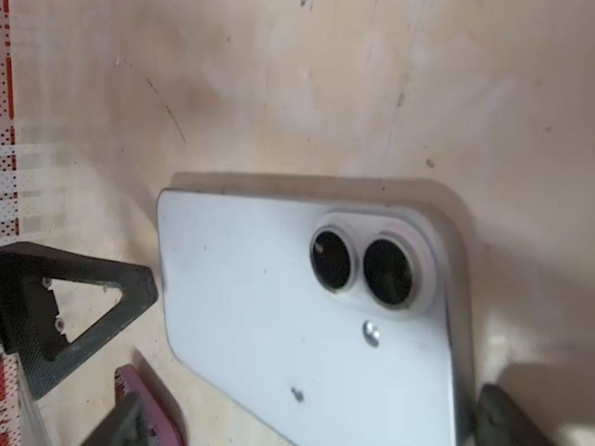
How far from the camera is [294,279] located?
0.14m

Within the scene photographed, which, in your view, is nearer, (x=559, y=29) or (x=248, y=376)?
(x=559, y=29)

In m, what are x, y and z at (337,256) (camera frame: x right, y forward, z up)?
(0.010, 0.118, -0.007)

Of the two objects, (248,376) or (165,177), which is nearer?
(248,376)

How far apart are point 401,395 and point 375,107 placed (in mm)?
64

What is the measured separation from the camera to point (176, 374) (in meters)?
0.23

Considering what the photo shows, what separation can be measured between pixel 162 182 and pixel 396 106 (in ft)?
0.45

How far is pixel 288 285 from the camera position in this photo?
13.8cm

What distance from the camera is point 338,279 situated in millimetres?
118

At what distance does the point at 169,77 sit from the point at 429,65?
0.13 metres

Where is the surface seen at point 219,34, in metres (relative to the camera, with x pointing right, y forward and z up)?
(-0.028, 0.159, 0.064)

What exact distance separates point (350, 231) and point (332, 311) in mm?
23

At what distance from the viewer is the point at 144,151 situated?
22.5 cm

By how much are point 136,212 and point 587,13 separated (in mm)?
220

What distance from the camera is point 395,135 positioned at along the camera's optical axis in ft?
0.35

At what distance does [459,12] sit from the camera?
89 millimetres

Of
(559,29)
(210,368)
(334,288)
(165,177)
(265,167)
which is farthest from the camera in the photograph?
(165,177)

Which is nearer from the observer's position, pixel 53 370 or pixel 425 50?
pixel 425 50

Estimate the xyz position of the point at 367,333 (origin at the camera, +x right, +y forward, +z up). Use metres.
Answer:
(0.017, 0.116, -0.025)

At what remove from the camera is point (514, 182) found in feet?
0.29

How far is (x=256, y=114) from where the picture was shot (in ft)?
0.49

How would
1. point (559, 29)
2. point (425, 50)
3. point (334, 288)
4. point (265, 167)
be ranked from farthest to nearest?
1. point (265, 167)
2. point (334, 288)
3. point (425, 50)
4. point (559, 29)

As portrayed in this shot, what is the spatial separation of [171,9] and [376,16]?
11.4 centimetres
